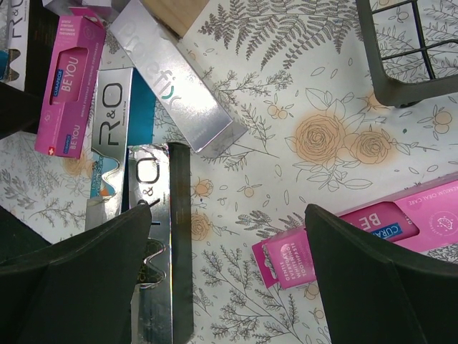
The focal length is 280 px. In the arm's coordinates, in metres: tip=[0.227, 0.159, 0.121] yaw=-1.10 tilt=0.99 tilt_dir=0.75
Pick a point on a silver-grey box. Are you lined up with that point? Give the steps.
Silver-grey box: at (179, 86)
Where the gripper would land if it went straight down: (275, 204)
Error right in the picture ≈ -0.074 m
Error up in the picture ≈ 0.103 m
Picture right, in the arm's axes = (cos(yaw), sin(yaw)) = (cos(-1.10), sin(-1.10)) = (0.454, -0.891)
Picture up, in the arm's axes = (-sin(yaw), cos(yaw)) = (0.891, 0.454)
Move = error right × picture right + error up × picture up = -0.074 × (0.454, -0.891) + 0.103 × (0.891, 0.454) = (0.058, 0.113) m
New position = tip + move = (0.227, 0.159) + (0.058, 0.113) = (0.285, 0.272) m
Length of the move = √(0.058² + 0.113²) = 0.127 m
Lined up (within 0.02 m)? 0.127 ≥ 0.02, so no
